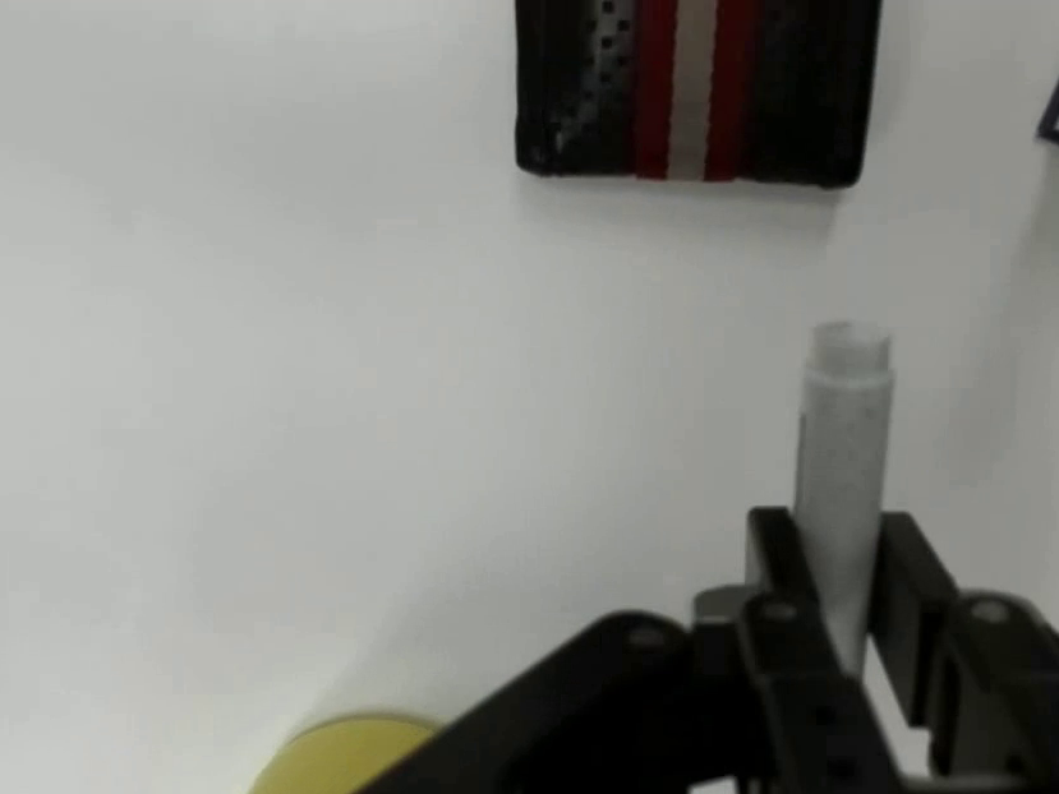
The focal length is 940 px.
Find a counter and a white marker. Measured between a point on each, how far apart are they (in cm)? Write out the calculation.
Counter: at (165, 319), depth ≈ 25.8 cm
White marker: at (845, 439), depth ≈ 15.4 cm
Gap across the image ≈ 17.1 cm
Depth gap = 25.8 − 15.4 = 10.4 cm
Straight-line distance = √(gap across the image² + depth gap²) = √(17.1² + 10.4²) = 20.0 cm
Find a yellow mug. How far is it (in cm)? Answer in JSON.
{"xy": [307, 779], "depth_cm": 27.4}
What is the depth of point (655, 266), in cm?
26.6
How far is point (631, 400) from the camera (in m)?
0.279
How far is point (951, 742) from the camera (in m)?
0.127
